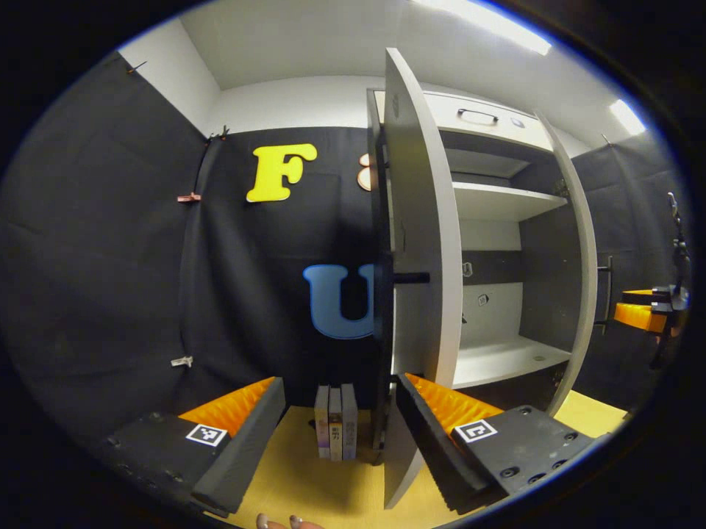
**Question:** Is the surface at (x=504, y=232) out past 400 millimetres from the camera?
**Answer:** yes

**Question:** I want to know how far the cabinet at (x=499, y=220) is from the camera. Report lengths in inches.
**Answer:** around 26.1 inches

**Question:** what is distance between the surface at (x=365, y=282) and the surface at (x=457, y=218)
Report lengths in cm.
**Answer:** around 68.9 centimetres

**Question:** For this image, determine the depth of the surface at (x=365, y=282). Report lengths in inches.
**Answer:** around 32.9 inches

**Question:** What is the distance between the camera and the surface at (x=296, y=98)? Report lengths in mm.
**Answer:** around 916 millimetres

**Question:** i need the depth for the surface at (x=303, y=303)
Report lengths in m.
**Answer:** around 0.815 metres

